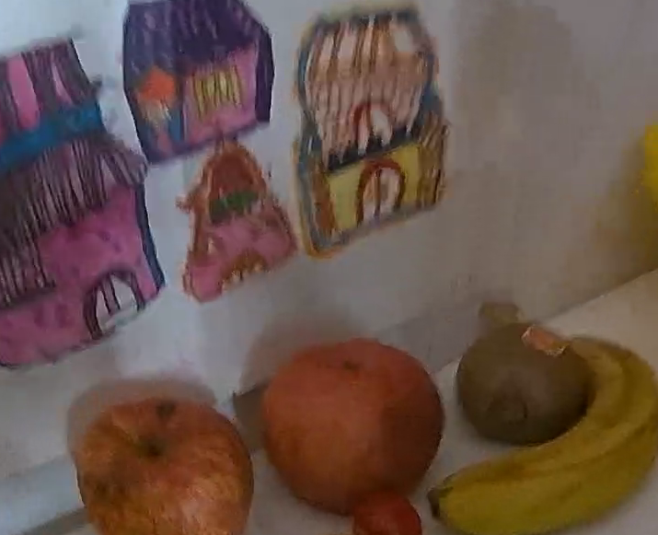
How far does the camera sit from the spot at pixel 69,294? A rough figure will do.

238 mm

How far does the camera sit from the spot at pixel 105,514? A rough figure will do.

209 mm

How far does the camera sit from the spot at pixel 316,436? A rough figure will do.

238 mm

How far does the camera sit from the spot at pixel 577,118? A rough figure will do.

369 mm

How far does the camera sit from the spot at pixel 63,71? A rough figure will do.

218 mm

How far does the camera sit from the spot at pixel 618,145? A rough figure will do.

398 mm

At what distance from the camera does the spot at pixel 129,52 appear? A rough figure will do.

227 mm

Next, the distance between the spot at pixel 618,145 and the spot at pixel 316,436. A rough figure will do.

279 mm

